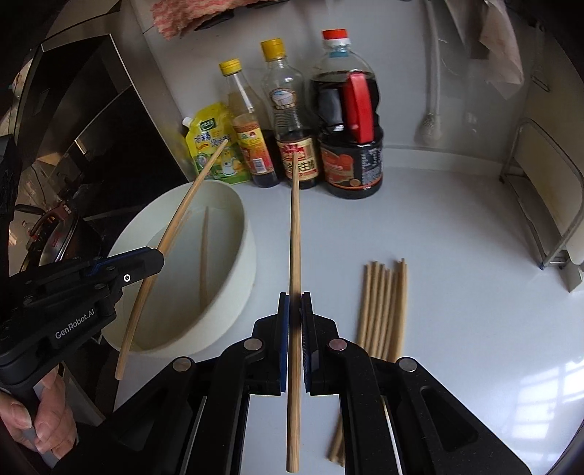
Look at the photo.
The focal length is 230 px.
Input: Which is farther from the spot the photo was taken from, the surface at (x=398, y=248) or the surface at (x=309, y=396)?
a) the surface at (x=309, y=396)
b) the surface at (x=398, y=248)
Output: b
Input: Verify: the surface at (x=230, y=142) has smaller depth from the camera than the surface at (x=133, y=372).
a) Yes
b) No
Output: b
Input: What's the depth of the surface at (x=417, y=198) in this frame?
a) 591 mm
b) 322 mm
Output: b
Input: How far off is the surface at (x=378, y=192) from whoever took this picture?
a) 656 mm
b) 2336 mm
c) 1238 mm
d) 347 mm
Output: d
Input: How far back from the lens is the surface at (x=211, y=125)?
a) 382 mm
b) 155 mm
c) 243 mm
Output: a
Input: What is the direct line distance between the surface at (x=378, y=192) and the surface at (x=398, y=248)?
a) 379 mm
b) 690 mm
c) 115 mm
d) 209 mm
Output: c
